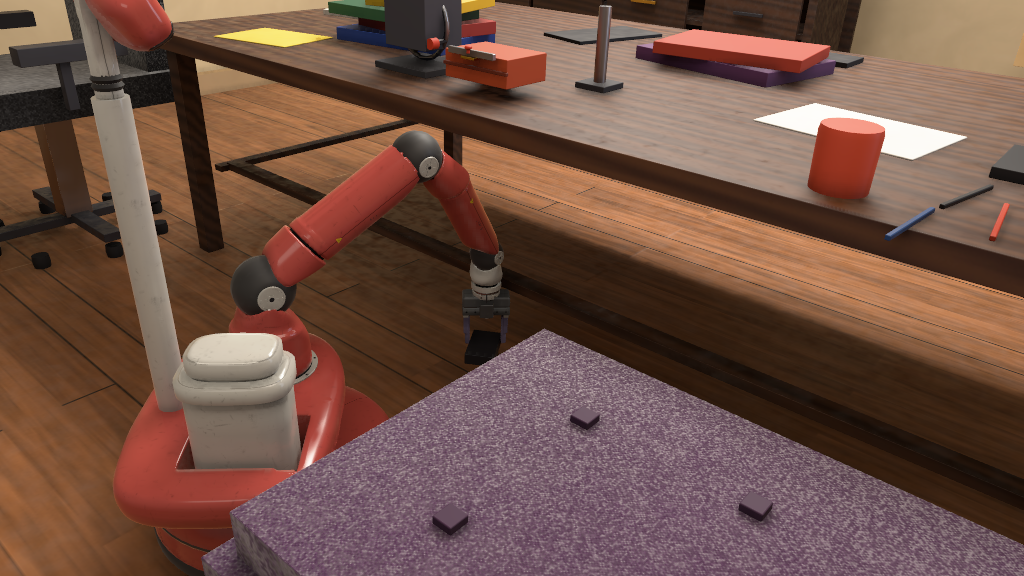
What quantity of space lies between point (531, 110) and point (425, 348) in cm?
82.6

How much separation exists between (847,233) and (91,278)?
7.424ft

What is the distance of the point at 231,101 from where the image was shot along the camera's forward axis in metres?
4.48

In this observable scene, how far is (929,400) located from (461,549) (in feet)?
5.27

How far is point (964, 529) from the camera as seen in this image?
891mm

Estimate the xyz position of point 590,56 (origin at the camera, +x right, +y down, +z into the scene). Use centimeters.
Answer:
(21.6, -63.8, 210.6)

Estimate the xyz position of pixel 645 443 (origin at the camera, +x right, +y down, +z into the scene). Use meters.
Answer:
(0.177, 0.206, 1.013)

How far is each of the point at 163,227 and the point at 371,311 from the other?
98.7cm

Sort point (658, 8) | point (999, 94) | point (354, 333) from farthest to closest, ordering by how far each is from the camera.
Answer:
point (658, 8), point (354, 333), point (999, 94)

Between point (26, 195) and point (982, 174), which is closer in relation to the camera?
point (982, 174)

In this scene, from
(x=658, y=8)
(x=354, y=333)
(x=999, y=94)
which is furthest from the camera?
(x=658, y=8)

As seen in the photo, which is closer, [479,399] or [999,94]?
[479,399]

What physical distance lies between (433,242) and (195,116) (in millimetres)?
998

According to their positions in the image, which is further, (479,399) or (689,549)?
(479,399)

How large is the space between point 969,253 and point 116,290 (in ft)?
7.50

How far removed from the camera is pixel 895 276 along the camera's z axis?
263.5 cm

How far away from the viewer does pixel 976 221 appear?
1082 mm

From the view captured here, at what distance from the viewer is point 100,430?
1768 millimetres

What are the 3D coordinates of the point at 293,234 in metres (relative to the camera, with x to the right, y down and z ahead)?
(-0.396, -0.097, 1.386)

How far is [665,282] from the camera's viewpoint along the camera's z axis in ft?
8.33

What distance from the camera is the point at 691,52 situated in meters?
1.93

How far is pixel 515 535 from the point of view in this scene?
861 millimetres

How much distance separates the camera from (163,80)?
8.199 ft
